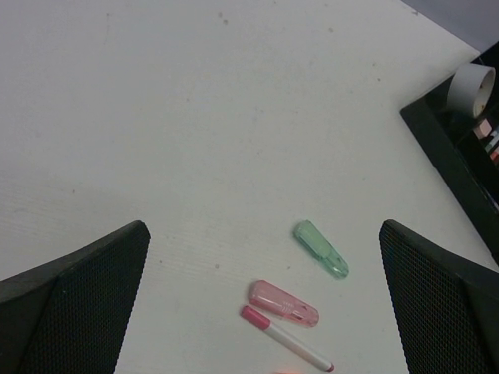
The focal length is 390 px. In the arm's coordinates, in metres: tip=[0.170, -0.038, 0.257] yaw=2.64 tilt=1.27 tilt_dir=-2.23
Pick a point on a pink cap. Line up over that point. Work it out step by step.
Pink cap: at (249, 313)
Where the gripper would land: (142, 304)
Gap right in the picture: about 0.104 m
Gap up in the picture: about -0.004 m
Picture right, in the arm's axes = (cos(yaw), sin(yaw)) = (cos(2.64), sin(2.64)) = (-0.877, 0.481)
Picture up, in the arm's axes = (-sin(yaw), cos(yaw)) = (-0.481, -0.877)
Move = gap right * picture right + gap up * picture up = 0.104 * (-0.877, 0.481) + (-0.004) * (-0.481, -0.877) = (-0.089, 0.054) m
New position = tip + move = (0.170, -0.038) + (-0.089, 0.054) = (0.081, 0.016) m
Length of the move = sqrt((-0.089)^2 + 0.054^2) = 0.104 m
Lined up already (within 0.02 m)? 0.104 >= 0.02, so no
